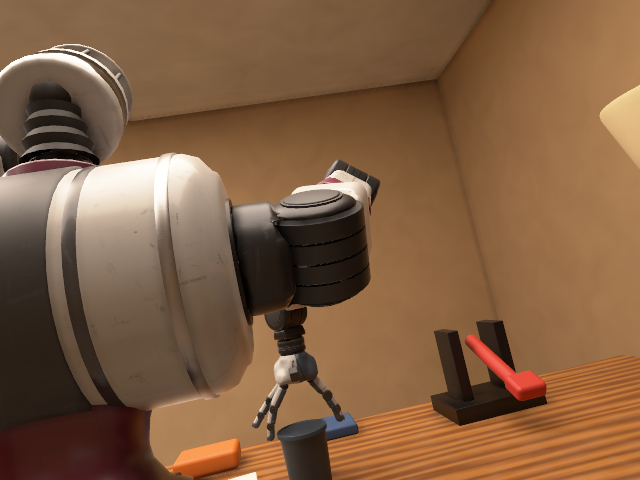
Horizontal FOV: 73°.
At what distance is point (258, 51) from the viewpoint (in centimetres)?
312.5

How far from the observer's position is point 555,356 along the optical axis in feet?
10.198

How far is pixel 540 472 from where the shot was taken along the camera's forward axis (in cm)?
75.5

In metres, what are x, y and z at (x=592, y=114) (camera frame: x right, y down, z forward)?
(1.509, -0.695, 2.394)

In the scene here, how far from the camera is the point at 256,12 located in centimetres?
271.8

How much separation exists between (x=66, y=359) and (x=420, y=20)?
11.245ft

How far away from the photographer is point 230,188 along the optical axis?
3744 millimetres

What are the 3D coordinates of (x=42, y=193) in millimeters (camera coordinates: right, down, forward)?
(-212, -36, 330)

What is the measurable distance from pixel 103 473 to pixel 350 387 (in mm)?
3442

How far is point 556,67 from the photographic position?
2.594 m

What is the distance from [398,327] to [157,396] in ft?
11.497

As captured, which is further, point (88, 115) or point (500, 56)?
point (500, 56)

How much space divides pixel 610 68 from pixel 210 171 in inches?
100.97

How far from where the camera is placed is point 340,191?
1.557ft

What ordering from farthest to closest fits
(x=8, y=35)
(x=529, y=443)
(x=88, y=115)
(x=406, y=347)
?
(x=406, y=347) → (x=8, y=35) → (x=529, y=443) → (x=88, y=115)

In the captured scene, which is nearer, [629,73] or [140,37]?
[629,73]

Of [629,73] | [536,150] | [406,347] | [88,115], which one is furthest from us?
[406,347]

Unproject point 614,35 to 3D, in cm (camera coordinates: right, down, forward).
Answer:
(147.9, -102.7, 217.0)

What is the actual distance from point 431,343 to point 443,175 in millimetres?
1515

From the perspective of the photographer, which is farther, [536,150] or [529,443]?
[536,150]

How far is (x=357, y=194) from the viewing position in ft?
1.527

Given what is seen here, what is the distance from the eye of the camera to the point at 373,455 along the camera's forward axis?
38.93 inches

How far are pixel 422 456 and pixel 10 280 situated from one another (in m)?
0.881
